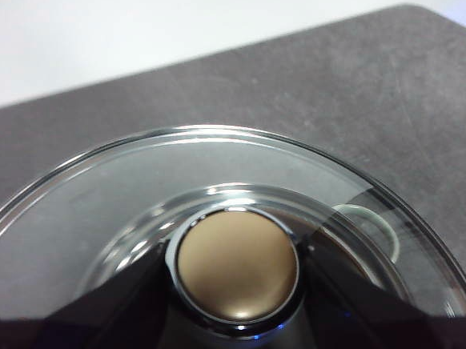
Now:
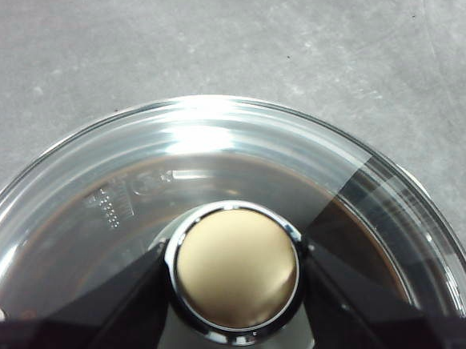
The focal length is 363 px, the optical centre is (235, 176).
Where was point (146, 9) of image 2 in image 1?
[179, 104]
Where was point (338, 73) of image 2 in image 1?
[332, 143]
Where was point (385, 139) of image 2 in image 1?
hidden
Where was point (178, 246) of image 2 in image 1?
moved
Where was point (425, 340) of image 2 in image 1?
on the gripper
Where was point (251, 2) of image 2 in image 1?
[259, 93]
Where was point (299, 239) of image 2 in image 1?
moved
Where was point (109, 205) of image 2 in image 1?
hidden
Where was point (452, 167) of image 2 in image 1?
[432, 212]
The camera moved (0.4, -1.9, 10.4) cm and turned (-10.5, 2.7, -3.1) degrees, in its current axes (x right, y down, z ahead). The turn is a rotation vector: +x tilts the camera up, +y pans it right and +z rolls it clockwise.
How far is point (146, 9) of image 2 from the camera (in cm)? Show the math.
Match in image 1: (179, 104)
Lens distortion: small
With the camera's turn undone = (179, 104) rotated by (10.5, -2.7, 3.1) degrees = (164, 27)
Disparity in x = 164 - 146 = 18 px
Pixels from centre = 164 - 235 = -71 px
Depth = (focal length * move right - pixels from centre * move ahead) / disparity = (363 * 0.4 - (-71) * 10.4) / 18 = (145.2 - (-738.4)) / 18 = 883.6 / 18 = 49.1 cm
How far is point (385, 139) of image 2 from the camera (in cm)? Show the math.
Match in image 1: hidden, so can't triangulate
Depth by eye ~ 40.1 cm
